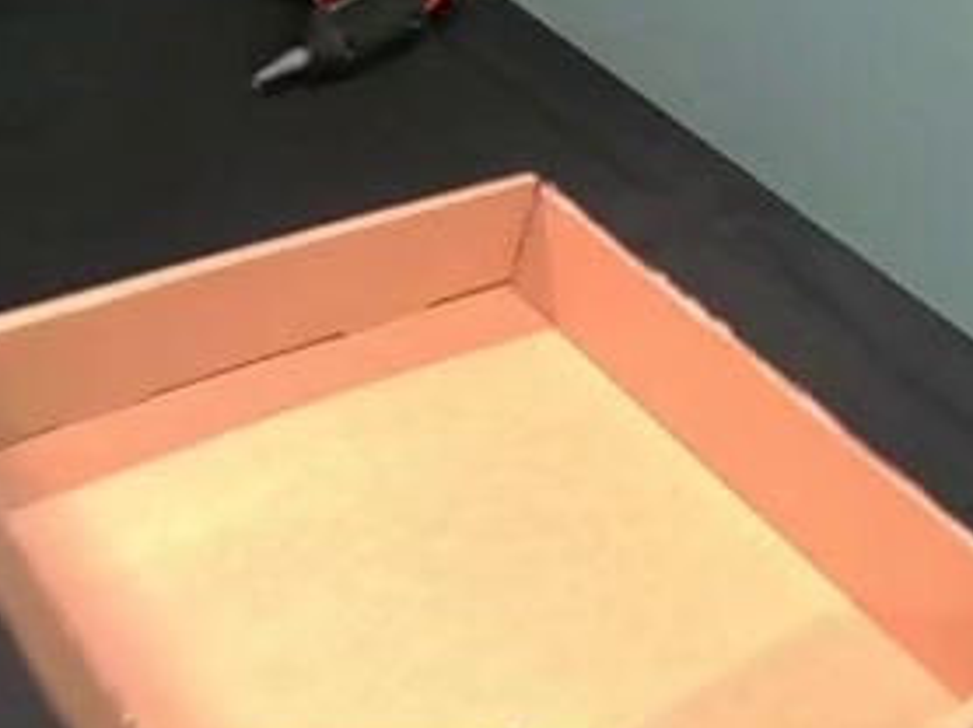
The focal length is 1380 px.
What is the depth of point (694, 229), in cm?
48.6
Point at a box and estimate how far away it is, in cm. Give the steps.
Pixel: (397, 477)
Edges: (46, 695), (892, 470)
Size in pixels = √((892 − 46)² + (695 − 470)²) = 875 px
True size ≈ 21.3 cm
Depth = focal length × true size / size in pixels = 1380 × 21.3 / 875 = 33.6 cm
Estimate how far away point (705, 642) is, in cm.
34.2
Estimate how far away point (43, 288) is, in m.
0.412
